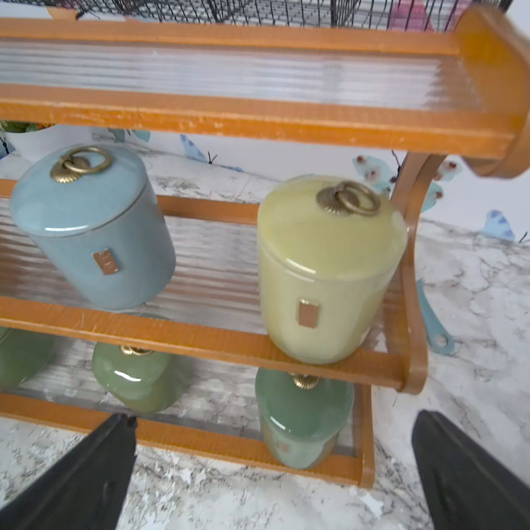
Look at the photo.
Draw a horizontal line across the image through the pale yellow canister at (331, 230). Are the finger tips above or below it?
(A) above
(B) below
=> B
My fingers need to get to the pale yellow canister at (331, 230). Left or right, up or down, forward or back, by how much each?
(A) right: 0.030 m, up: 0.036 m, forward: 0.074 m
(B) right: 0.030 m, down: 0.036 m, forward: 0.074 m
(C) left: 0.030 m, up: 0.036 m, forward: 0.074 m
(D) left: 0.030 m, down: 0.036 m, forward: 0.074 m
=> A
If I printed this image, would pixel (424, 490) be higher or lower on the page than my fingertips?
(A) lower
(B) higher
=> A
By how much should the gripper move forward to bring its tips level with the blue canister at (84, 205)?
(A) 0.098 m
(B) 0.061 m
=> A
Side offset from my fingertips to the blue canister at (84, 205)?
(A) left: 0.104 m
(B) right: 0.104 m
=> A
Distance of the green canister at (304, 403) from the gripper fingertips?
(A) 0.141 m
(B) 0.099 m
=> A
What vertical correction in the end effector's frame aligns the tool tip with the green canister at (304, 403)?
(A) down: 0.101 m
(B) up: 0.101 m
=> A
